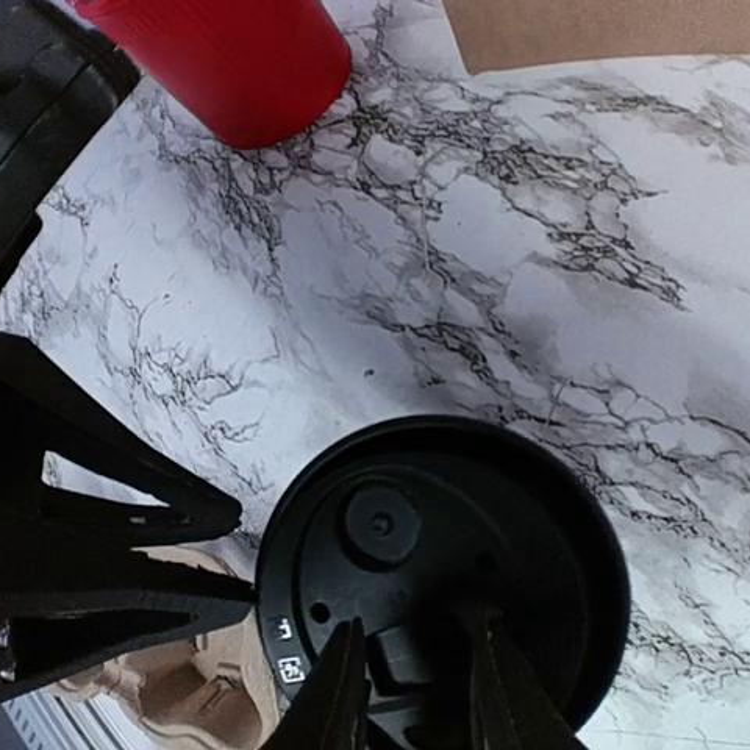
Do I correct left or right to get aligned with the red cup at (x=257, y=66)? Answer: Looks like left.
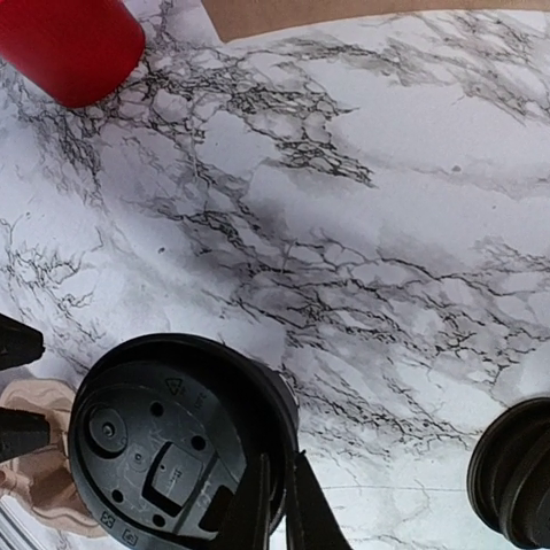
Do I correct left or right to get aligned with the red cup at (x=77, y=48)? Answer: Looks like left.
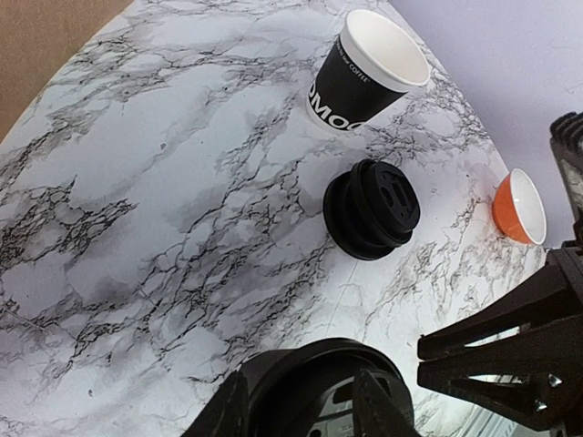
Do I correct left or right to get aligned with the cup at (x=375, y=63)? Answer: Looks like right.
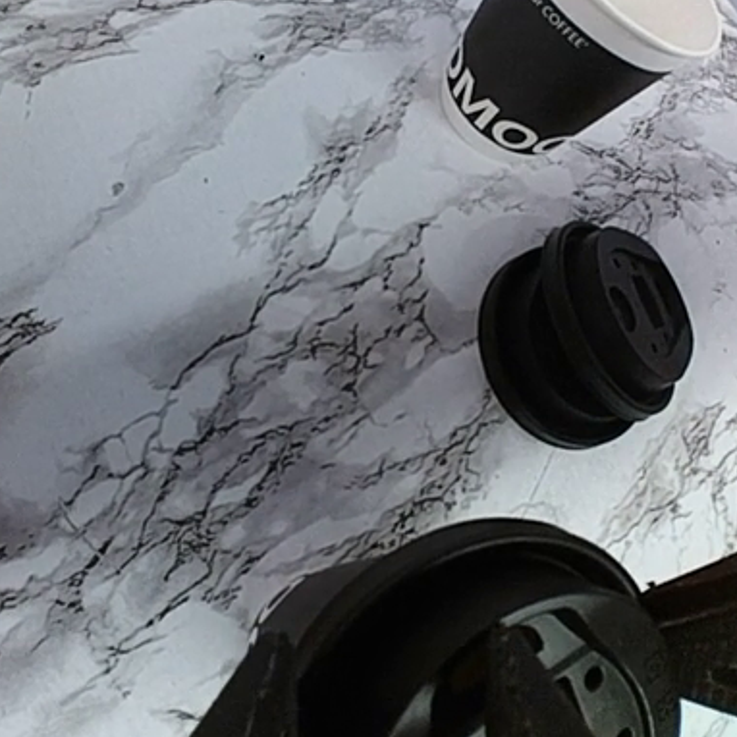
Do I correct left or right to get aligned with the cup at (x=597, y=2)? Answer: Looks like right.
